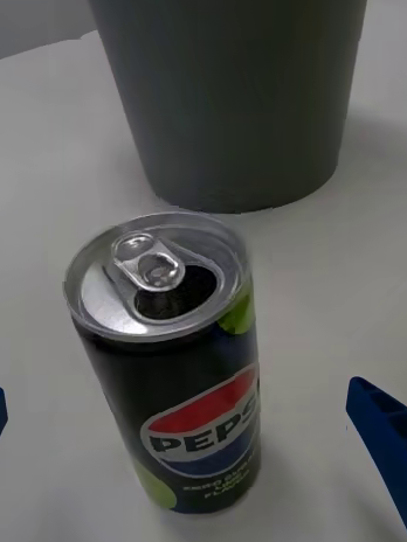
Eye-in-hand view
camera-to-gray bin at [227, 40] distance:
243 millimetres.
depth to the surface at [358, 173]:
349 millimetres.
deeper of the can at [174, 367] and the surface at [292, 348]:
The surface at [292, 348].
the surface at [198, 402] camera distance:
125 millimetres.
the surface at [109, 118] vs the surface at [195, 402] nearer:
The surface at [195, 402].
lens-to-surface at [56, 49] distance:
755 millimetres.
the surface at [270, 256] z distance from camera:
288 millimetres.
